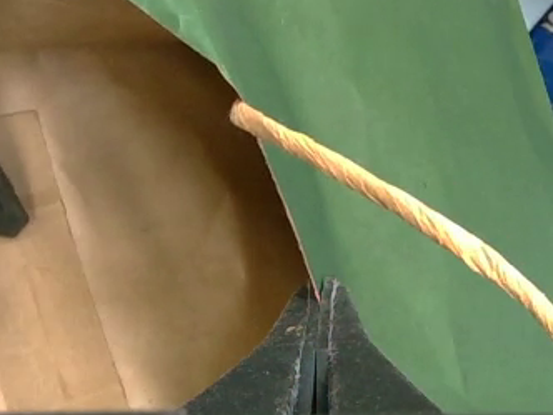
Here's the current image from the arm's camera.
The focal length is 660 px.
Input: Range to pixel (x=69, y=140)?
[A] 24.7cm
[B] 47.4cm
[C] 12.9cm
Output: A
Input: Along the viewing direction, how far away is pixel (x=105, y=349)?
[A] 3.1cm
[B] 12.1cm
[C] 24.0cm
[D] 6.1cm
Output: C
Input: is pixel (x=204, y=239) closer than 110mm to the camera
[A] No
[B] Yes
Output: A
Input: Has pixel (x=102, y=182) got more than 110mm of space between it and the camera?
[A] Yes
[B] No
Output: A
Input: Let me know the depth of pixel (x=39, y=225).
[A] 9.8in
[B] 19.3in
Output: A
